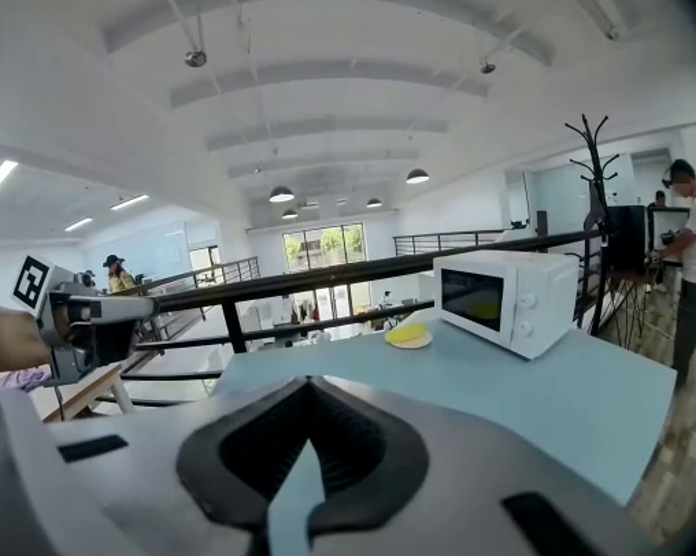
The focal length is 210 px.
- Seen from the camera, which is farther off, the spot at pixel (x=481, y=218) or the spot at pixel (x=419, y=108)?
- the spot at pixel (x=481, y=218)
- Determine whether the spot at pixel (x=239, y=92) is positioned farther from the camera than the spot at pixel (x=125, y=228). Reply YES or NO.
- NO
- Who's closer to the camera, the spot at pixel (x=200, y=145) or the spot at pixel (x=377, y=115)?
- the spot at pixel (x=200, y=145)
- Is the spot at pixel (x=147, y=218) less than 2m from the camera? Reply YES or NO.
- NO
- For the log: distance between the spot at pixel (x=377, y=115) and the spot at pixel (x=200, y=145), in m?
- 3.72m
